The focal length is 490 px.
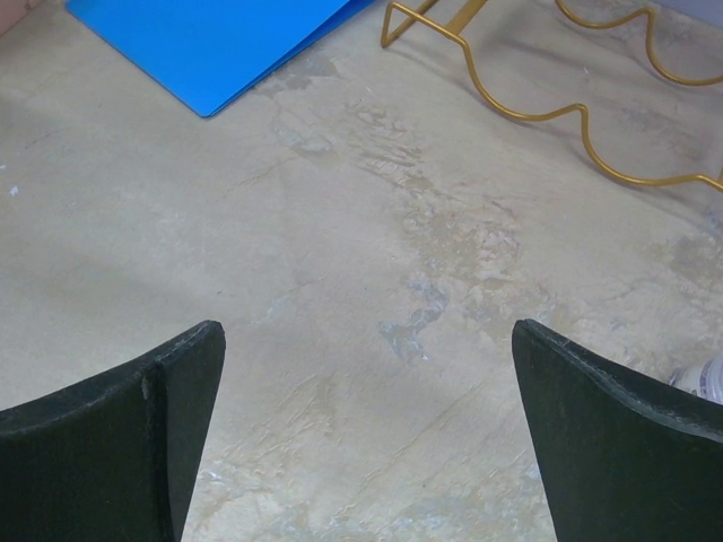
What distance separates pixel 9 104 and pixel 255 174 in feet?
0.590

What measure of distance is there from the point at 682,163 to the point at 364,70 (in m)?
0.281

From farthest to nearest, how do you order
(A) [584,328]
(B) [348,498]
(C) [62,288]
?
1. (A) [584,328]
2. (C) [62,288]
3. (B) [348,498]

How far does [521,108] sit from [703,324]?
0.718ft

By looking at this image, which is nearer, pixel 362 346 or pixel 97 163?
pixel 362 346

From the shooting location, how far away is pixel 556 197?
1.235ft

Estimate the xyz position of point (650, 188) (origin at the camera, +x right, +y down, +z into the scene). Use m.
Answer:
(0.236, -0.068, 0.394)

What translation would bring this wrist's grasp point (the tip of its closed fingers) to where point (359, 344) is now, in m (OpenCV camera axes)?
(-0.003, 0.029, 0.158)

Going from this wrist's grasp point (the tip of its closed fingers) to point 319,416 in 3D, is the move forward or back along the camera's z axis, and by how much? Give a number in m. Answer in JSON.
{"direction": "forward", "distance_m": 0.137}

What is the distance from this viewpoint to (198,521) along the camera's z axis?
0.257 meters

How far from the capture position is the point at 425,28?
0.437 m

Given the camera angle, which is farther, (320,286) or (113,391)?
(320,286)

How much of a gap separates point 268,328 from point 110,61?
0.807 feet

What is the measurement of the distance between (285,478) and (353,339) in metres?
0.090

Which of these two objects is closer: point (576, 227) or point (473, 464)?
point (473, 464)

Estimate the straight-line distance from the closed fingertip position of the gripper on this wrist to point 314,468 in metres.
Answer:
0.159

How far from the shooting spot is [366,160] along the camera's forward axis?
368 mm

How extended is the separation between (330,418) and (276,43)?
0.968 feet

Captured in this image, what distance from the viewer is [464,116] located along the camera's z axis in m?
0.399

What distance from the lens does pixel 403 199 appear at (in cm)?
35.8

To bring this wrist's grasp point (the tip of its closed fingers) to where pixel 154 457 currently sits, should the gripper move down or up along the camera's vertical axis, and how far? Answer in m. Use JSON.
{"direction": "down", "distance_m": 0.021}

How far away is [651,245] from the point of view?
14.54 inches

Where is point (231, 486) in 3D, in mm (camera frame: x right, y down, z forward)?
(-71, 117, 265)

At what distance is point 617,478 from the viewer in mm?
86

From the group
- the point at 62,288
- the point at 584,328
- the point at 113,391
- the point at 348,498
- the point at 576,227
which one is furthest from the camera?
the point at 576,227

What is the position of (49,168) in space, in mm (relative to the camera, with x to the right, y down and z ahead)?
(-210, -69, 332)

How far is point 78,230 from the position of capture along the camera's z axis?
31.6cm
